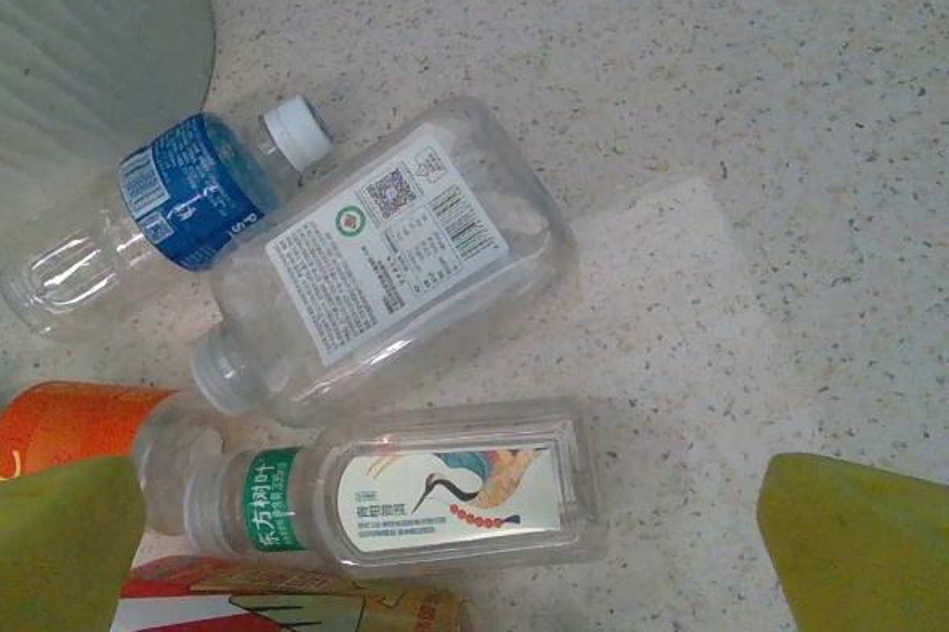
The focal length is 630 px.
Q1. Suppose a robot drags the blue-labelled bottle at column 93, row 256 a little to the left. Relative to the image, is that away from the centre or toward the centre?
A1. away from the centre

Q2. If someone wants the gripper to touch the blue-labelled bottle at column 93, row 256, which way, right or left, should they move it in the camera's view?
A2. left

